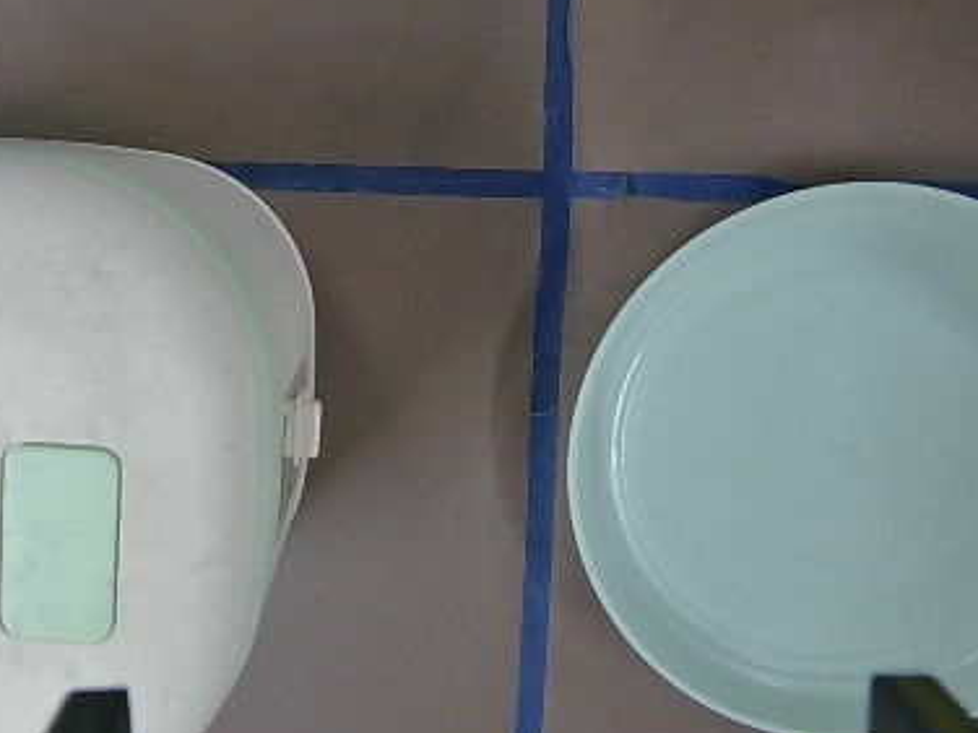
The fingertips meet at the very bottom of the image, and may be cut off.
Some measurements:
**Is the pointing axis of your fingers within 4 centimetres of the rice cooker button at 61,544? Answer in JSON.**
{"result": false}

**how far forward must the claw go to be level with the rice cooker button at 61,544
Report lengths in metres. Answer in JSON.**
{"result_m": 0.107}

